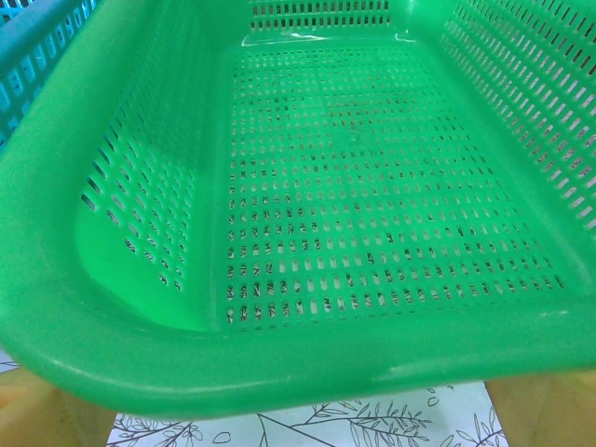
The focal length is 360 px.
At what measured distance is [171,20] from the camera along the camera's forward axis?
228mm

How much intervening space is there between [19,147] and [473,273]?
0.194 meters

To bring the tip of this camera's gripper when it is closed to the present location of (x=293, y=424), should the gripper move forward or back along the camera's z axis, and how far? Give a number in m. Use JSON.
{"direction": "forward", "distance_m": 0.052}

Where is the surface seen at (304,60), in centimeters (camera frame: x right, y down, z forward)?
(0.3, -14.8, 32.8)

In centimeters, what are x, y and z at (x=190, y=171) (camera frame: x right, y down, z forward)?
(-6.1, -2.9, 20.2)

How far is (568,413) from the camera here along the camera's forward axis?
66 millimetres

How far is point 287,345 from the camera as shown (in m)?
0.069

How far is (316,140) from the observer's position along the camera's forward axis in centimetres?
25.6

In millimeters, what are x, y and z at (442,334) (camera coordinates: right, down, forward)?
(27, 21, 68)

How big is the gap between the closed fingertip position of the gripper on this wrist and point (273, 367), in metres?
0.031

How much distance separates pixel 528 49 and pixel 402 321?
24.4cm

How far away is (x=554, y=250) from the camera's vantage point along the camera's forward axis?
0.194m

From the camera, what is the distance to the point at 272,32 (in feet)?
1.123

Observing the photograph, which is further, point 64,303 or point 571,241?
point 571,241

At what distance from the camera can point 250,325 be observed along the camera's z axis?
167 mm

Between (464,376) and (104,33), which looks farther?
(104,33)

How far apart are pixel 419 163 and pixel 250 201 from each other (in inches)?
4.50

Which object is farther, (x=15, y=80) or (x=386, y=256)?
(x=386, y=256)

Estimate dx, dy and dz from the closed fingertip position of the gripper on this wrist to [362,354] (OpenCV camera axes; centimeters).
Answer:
(1.0, -1.2, -2.8)

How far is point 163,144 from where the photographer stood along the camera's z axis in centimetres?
17.6

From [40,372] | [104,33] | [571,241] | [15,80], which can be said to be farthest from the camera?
[571,241]

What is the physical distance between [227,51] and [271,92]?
72 millimetres

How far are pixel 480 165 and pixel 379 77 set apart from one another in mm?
124

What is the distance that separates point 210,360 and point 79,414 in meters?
0.035

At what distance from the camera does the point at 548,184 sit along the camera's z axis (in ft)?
0.696

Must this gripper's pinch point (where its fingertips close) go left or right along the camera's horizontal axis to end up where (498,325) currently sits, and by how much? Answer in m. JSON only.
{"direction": "right", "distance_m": 0.037}

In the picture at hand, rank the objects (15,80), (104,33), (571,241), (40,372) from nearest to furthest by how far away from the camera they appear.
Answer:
(40,372) < (15,80) < (104,33) < (571,241)
